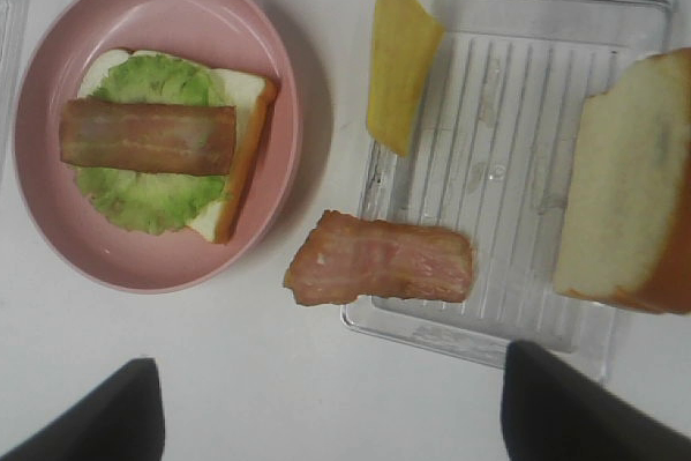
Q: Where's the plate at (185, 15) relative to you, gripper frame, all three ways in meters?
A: left: 0.084m / up: 0.074m / forward: 0.312m
